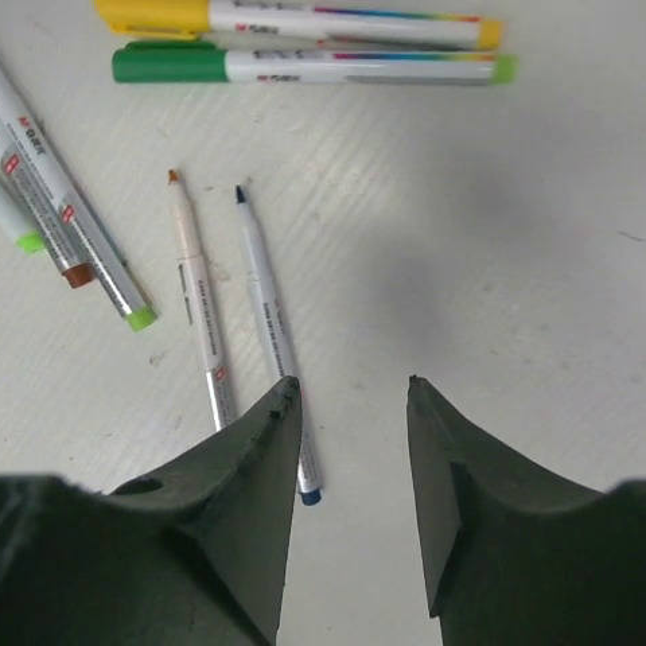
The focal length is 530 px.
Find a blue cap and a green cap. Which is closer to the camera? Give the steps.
Blue cap: at (311, 498), depth: about 22.8 cm
Green cap: at (144, 61), depth: about 18.4 cm
Compare the depths: 18.4 < 22.8
Closer to the camera: green cap
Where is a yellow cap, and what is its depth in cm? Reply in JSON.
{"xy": [150, 19], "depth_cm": 18.1}
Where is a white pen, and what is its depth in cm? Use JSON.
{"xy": [260, 279], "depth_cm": 20.9}
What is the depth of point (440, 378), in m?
0.214
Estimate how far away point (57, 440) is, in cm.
23.8
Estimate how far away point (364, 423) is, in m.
0.222
